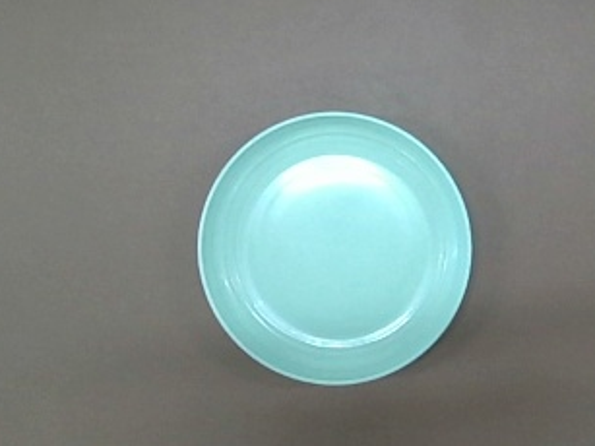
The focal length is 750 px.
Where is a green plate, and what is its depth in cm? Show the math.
Position in the image: (334, 229)
Edge pixels: (198, 248), (469, 248)
Apparent span = 469 - 198 = 271 px
Physical span ~ 19.7 cm
Depth = focal length * physical span / apparent span = 750 * 19.7 / 271 = 54.5 cm
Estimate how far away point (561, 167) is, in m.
0.565
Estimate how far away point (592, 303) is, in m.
0.566
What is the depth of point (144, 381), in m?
0.573
